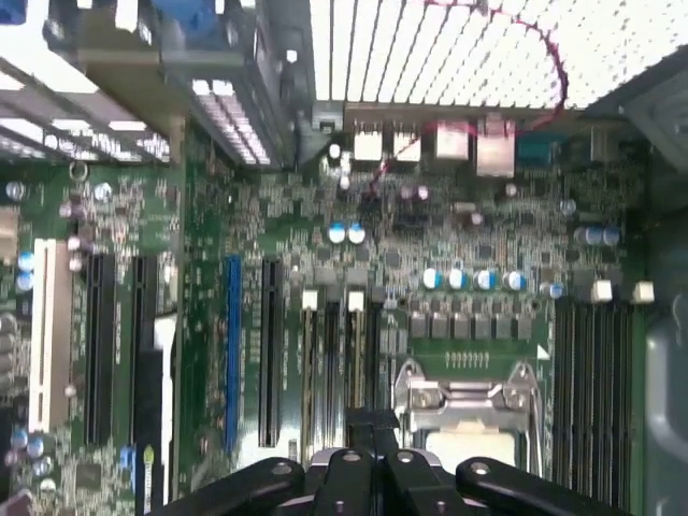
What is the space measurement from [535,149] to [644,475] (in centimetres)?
17.1

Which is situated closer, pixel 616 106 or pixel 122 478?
pixel 616 106

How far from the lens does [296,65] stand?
14.2cm

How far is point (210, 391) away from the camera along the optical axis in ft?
0.549

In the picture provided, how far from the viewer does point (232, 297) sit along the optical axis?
0.199 metres

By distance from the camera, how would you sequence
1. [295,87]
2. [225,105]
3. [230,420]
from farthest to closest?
[230,420]
[295,87]
[225,105]

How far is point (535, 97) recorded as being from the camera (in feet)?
0.541

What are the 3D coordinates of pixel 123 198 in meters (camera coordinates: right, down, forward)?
(-0.107, -0.032, 0.206)

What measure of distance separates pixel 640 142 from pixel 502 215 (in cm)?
8.1

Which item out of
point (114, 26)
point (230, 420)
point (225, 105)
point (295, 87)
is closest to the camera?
point (114, 26)

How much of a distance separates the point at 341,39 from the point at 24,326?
0.641 ft

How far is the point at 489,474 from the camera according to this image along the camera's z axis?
100 mm

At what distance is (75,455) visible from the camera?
20.3 cm

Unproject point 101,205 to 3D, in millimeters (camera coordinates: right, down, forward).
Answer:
(-117, -28, 206)

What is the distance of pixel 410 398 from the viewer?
20.4 centimetres

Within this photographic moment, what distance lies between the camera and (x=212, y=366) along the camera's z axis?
0.170m

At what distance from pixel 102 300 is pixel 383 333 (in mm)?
134

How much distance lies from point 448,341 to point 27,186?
21.9 centimetres

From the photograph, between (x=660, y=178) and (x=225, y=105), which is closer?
(x=225, y=105)

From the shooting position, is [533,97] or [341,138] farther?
[341,138]

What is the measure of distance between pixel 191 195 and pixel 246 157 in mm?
49

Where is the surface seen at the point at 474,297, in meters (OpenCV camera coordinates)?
(0.065, 0.016, 0.210)

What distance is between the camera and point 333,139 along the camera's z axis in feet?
0.656
